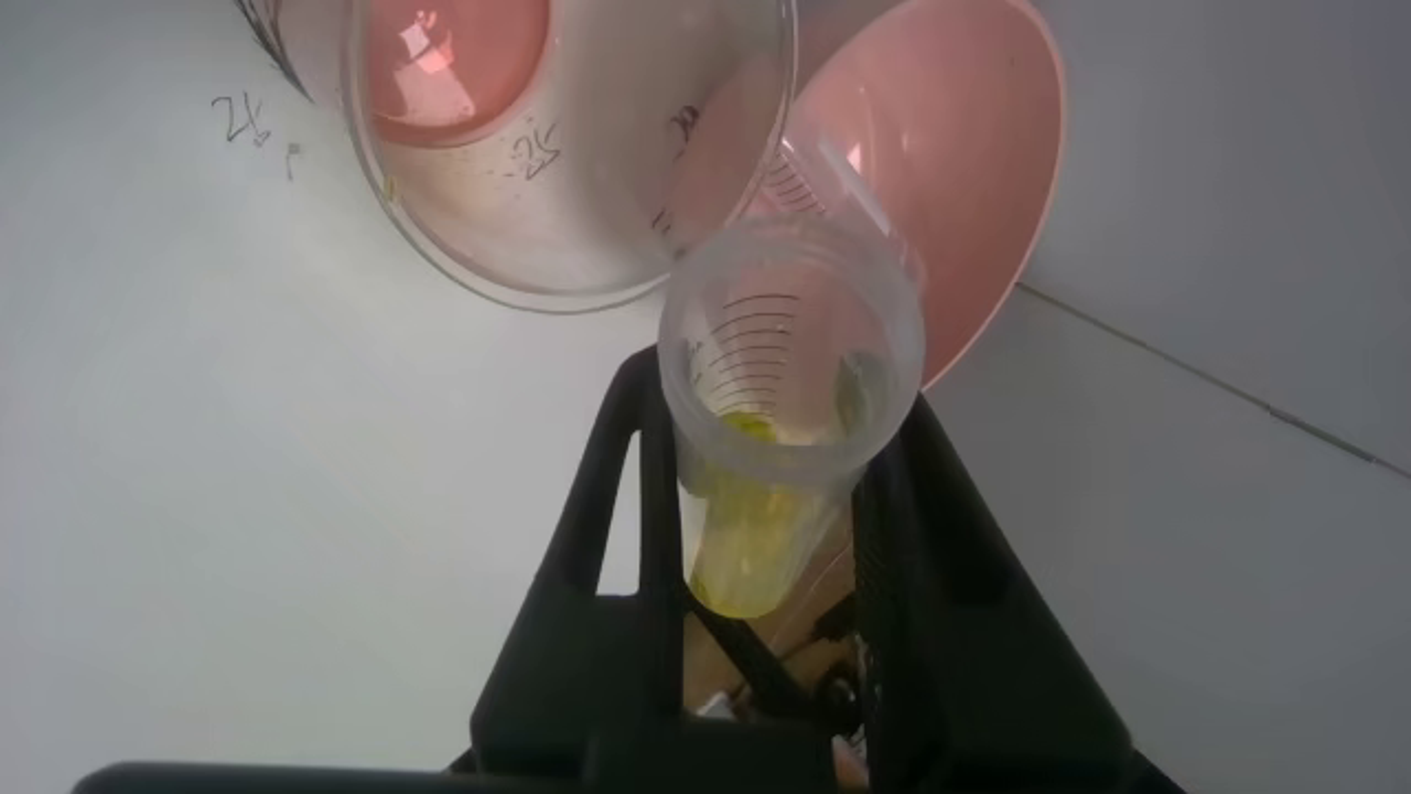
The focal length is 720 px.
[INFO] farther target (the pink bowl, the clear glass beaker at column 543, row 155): The pink bowl.
